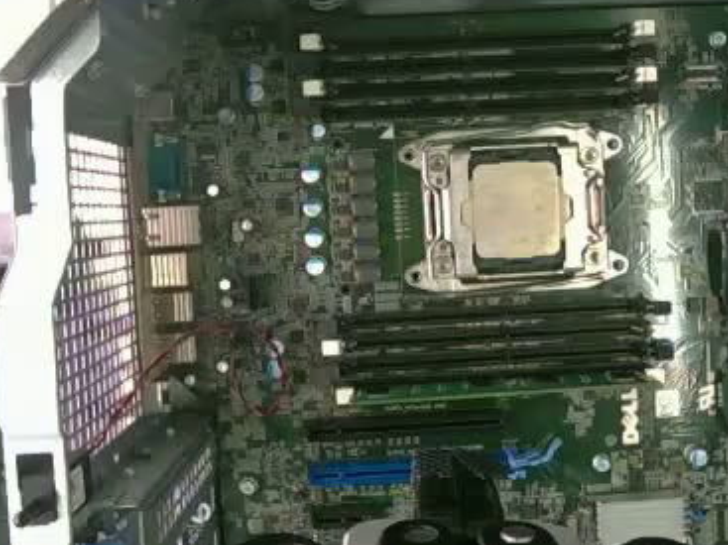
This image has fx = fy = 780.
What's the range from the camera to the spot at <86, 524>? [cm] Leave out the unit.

25.6

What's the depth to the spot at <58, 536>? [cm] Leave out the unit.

21.8

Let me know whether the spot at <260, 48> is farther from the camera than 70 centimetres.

no

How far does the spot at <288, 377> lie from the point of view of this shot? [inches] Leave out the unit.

14.3

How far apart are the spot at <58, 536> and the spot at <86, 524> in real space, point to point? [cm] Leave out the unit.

3.9

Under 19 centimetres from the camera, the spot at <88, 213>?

no

